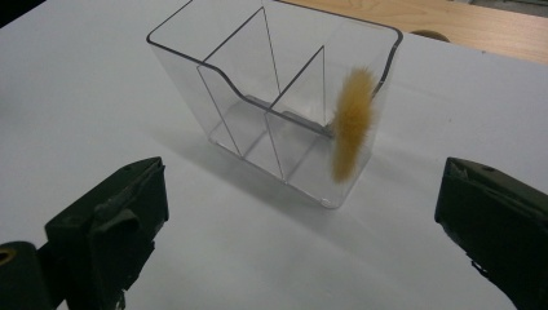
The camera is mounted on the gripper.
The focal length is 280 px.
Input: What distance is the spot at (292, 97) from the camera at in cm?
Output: Around 16.1 cm.
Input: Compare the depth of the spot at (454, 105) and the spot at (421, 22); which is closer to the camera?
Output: The nearer one is the spot at (454, 105).
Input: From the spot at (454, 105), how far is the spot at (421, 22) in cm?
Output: ~14.1 cm
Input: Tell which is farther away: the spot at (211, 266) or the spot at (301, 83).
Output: It's the spot at (211, 266).
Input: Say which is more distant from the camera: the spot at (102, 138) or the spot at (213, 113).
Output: The spot at (102, 138) is the more distant one.
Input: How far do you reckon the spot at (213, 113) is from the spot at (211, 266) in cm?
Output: Approximately 10.2 cm.
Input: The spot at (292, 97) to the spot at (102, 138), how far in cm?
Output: About 20.4 cm apart.
